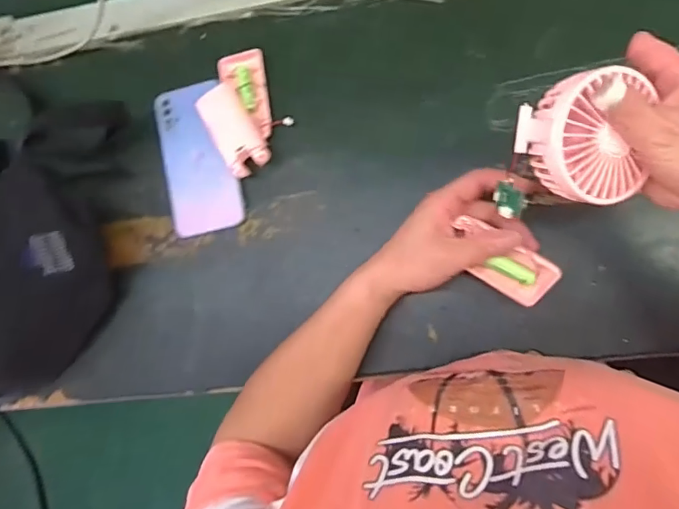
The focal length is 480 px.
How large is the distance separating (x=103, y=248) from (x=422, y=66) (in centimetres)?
38.0

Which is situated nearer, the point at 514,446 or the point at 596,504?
the point at 596,504

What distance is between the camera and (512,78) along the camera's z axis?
18.67 inches

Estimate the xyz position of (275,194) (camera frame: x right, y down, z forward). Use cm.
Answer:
(-6.6, -6.3, 50.5)

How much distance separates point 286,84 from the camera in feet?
1.669

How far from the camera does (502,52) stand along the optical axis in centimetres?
47.2

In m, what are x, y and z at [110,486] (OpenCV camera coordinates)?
(-0.706, 0.717, 1.516)

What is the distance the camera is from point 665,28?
1.403ft

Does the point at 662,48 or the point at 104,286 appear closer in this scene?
the point at 662,48

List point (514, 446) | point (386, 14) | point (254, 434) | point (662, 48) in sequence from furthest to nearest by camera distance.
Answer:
1. point (386, 14)
2. point (254, 434)
3. point (662, 48)
4. point (514, 446)

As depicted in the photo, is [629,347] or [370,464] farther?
[629,347]

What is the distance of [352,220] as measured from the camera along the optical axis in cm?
48.0

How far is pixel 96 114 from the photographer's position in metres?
0.506

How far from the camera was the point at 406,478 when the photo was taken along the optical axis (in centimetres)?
28.0

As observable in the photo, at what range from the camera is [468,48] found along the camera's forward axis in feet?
1.572

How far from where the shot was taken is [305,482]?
0.307 meters

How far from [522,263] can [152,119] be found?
40.4 cm

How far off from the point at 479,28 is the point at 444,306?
0.276 meters

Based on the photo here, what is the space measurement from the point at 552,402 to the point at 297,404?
212 mm

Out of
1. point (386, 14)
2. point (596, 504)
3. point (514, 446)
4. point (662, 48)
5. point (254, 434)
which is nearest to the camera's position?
point (596, 504)

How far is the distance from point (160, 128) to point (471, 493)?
45.2 centimetres

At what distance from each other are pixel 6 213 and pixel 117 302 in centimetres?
13.3

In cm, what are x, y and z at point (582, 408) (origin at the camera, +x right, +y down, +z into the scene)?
(14.8, 9.4, 29.0)
